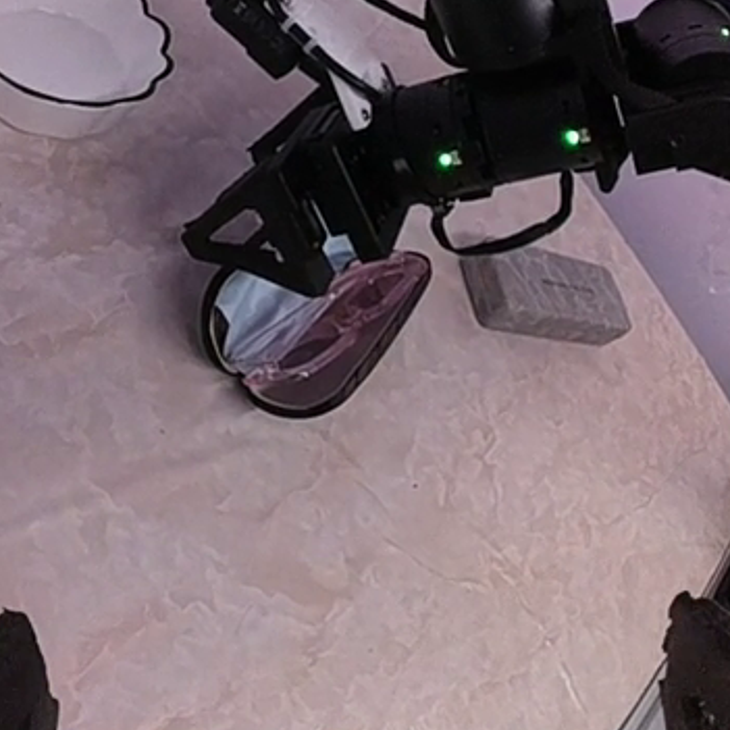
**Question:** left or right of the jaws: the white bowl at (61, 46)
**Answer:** left

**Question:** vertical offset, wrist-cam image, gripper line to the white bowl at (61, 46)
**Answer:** up: 3.9 centimetres

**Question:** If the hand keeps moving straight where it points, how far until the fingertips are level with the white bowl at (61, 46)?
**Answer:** 40.4 centimetres

